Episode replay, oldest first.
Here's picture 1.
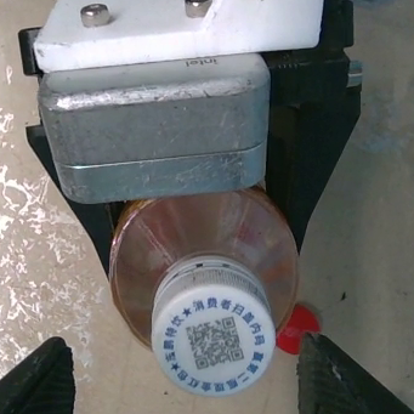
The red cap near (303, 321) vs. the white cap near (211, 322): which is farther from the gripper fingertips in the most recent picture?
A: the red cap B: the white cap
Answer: A
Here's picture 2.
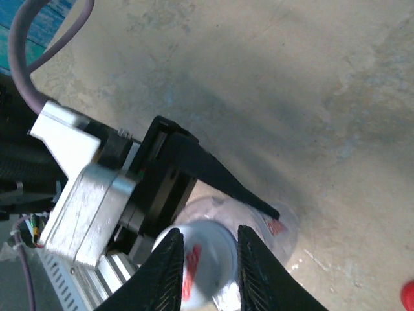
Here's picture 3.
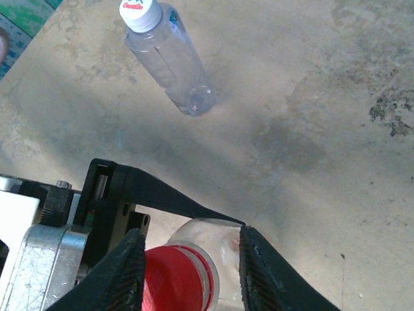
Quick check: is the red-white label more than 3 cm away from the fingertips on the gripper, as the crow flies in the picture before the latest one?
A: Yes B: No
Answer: B
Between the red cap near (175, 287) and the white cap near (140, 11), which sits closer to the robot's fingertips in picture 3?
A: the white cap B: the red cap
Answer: B
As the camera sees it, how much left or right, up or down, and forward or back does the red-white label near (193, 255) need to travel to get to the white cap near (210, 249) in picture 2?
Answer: Right by 0.7 cm, up by 0.3 cm, back by 0.0 cm.
